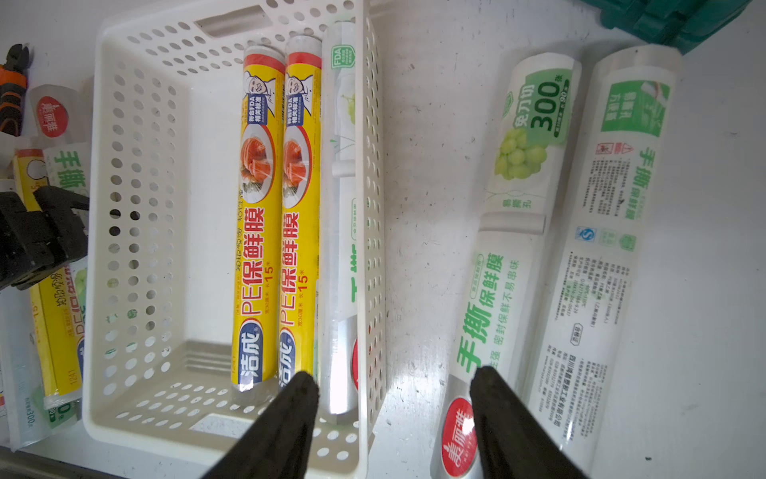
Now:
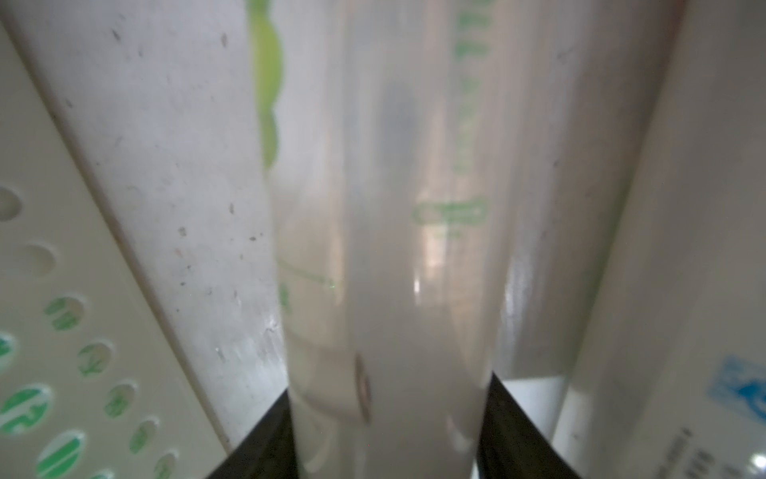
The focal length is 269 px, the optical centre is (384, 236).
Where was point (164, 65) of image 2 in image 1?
[417, 151]
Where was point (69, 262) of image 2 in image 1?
[381, 195]
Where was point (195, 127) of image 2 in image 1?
[420, 168]
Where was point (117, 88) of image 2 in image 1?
[401, 155]
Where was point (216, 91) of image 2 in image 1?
[430, 159]
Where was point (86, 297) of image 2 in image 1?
[381, 206]
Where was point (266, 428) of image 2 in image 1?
on the gripper
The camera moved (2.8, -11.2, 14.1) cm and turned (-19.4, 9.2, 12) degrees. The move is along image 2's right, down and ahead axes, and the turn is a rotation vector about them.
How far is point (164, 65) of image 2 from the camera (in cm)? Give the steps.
Same point in image 1: (417, 151)
Lens distortion: small, but non-square pixels can throw off triangulation
Depth by eye: about 7.2 cm
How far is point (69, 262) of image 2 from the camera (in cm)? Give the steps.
Same point in image 1: (381, 195)
Lens distortion: small
With the camera's turn undone = (381, 195) rotated by (19.4, -9.2, -12) degrees = (314, 98)
Disparity in x = 314 - 69 = 245 px
Pixels from centre = 314 - 384 = -70 px
Depth = (focal length * move right - pixels from centre * move ahead) / disparity = (269 * 2.8 - (-70) * 14.1) / 245 = (753.2 - (-987)) / 245 = 1740.2 / 245 = 7.1 cm
